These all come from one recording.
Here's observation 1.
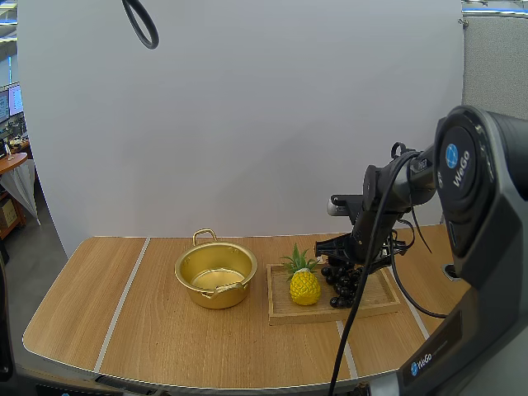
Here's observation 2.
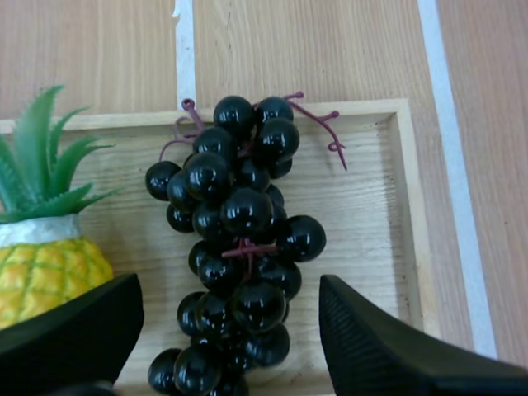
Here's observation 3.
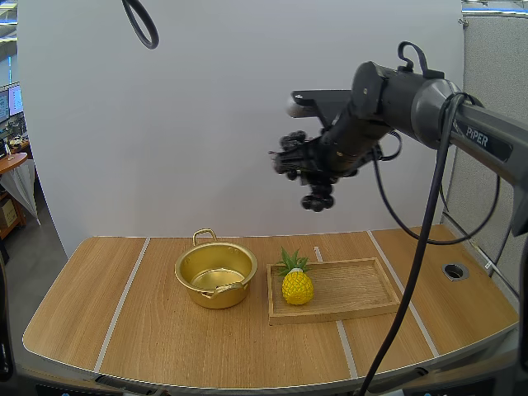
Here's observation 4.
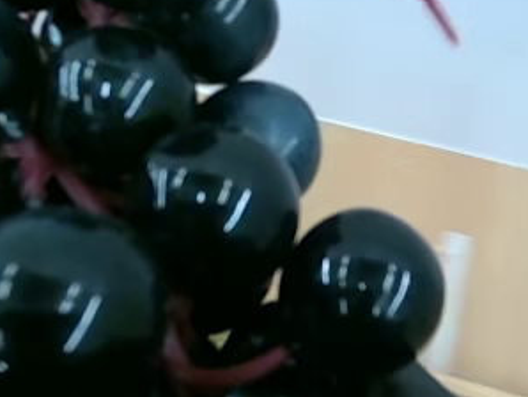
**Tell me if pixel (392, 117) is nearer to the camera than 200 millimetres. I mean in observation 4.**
No

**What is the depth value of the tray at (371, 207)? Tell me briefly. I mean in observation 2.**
Looking through the camera, the tray at (371, 207) is about 185 millimetres away.

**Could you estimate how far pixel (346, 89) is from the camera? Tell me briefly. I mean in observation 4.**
Pixel (346, 89) is at a depth of 431 millimetres.

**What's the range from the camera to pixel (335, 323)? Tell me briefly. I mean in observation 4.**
The estimated depth of pixel (335, 323) from the camera is 83 millimetres.

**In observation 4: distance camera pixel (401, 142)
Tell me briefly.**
Pixel (401, 142) has a depth from the camera of 457 millimetres.

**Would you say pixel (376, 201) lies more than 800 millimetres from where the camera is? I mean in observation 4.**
No

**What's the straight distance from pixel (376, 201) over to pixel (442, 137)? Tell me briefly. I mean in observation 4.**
The actual distance between pixel (376, 201) and pixel (442, 137) is close to 60 millimetres.

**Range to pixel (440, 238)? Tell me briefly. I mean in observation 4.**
The z-distance from the camera to pixel (440, 238) is 423 millimetres.

